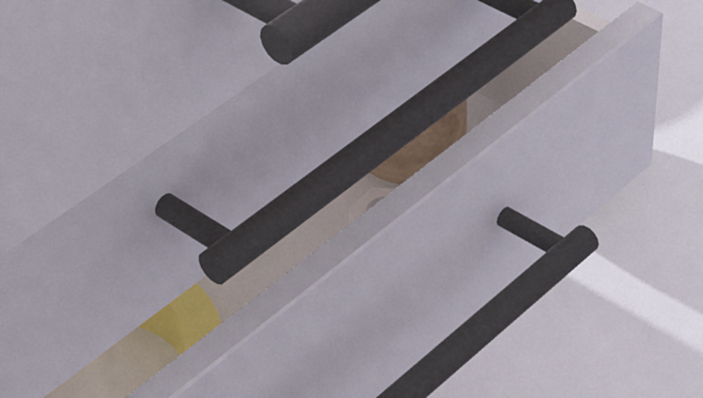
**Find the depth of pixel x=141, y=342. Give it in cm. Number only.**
71.4

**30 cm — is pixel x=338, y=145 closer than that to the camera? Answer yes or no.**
no

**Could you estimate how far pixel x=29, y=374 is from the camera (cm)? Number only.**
55.7

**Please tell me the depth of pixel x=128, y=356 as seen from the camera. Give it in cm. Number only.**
71.0

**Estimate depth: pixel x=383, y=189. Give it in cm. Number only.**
75.1

